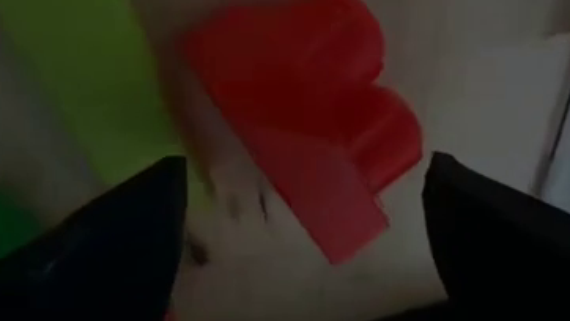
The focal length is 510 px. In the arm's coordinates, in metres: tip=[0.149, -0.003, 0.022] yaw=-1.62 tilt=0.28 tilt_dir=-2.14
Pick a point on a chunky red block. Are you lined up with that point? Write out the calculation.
Chunky red block: at (299, 112)
Going straight down, the gripper lands at: (301, 166)
Offset right in the picture ~ -0.001 m
Offset up in the picture ~ 0.013 m
Picture right, in the arm's axes = (cos(yaw), sin(yaw)) = (cos(-1.62), sin(-1.62)) = (-0.049, -0.999)
Picture up, in the arm's axes = (-sin(yaw), cos(yaw)) = (0.999, -0.049)
Move = offset right * picture right + offset up * picture up = -0.001 * (-0.049, -0.999) + 0.013 * (0.999, -0.049) = (0.013, 0.000) m
Target = tip + move = (0.149, -0.003) + (0.013, 0.000) = (0.162, -0.003) m
Distance to move = sqrt(0.013**2 + 0.000**2) = 0.013 m
Lined up (within 0.02 m)? 0.013 < 0.02, so yes
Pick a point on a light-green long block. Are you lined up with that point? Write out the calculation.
Light-green long block: at (71, 41)
Going straight down, the gripper lands at: (301, 166)
Offset right in the picture ~ -0.044 m
Offset up in the picture ~ 0.029 m
Picture right, in the arm's axes = (cos(yaw), sin(yaw)) = (cos(-1.62), sin(-1.62)) = (-0.049, -0.999)
Picture up, in the arm's axes = (-sin(yaw), cos(yaw)) = (0.999, -0.049)
Move = offset right * picture right + offset up * picture up = -0.044 * (-0.049, -0.999) + 0.029 * (0.999, -0.049) = (0.031, 0.043) m
Target = tip + move = (0.149, -0.003) + (0.031, 0.043) = (0.180, 0.040) m
Distance to move = sqrt(0.031**2 + 0.043**2) = 0.053 m
Lined up (within 0.02 m)? 0.053 >= 0.02, so no
